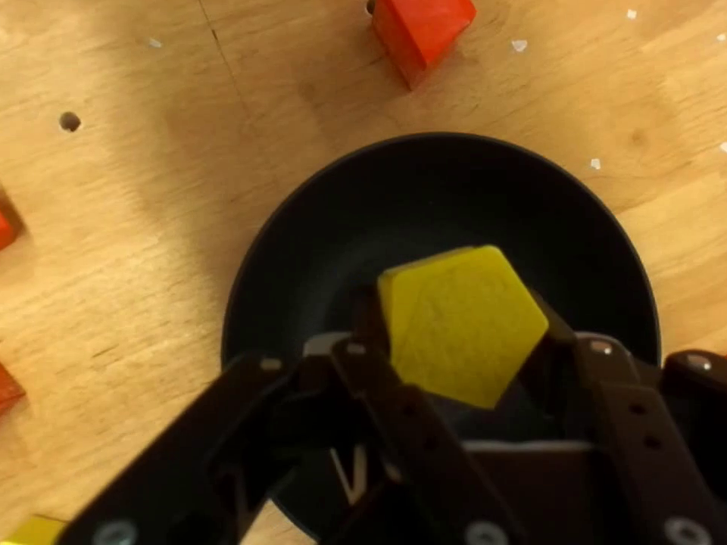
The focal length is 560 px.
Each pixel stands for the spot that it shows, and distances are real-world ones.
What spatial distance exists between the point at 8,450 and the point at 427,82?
0.268 meters

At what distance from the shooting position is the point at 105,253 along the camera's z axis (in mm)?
263

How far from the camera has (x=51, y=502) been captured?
0.257m

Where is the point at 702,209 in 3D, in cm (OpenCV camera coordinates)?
(17.6, -3.3, 29.3)

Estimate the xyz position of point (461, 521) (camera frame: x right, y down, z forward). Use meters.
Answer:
(0.012, 0.031, 0.070)

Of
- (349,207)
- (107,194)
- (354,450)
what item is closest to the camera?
(354,450)

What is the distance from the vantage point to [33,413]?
25.7cm

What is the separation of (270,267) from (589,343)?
0.127 m

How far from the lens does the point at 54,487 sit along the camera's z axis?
257mm

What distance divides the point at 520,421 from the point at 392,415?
7.52 inches

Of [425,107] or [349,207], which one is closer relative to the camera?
[349,207]

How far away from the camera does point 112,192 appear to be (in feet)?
0.865

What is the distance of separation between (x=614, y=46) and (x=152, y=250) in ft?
0.836

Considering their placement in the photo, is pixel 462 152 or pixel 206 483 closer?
pixel 206 483

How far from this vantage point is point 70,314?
260mm

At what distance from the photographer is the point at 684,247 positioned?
0.291m

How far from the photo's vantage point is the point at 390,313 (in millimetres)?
142
